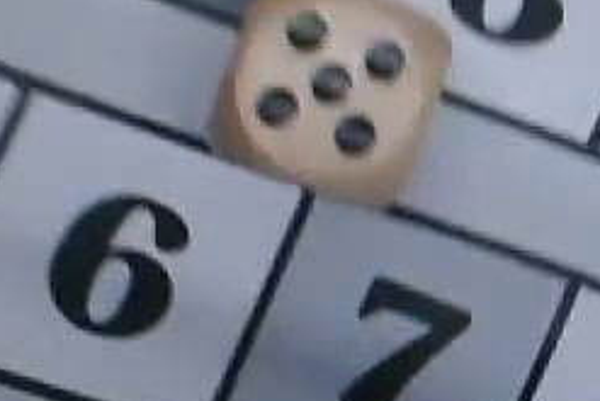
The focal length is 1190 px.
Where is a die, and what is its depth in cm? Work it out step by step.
Position in the image: (329, 95)
Edge pixels: (237, 54), (430, 118)
Apparent size = sqrt((430 - 237)^2 + (118 - 54)^2) = 203 px
True size: about 2.8 cm
Distance = focal length * true size / apparent size = 1190 * 2.8 / 203 = 16.4 cm
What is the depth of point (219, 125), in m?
0.167
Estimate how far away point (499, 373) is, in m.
0.194
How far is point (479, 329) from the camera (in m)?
0.194
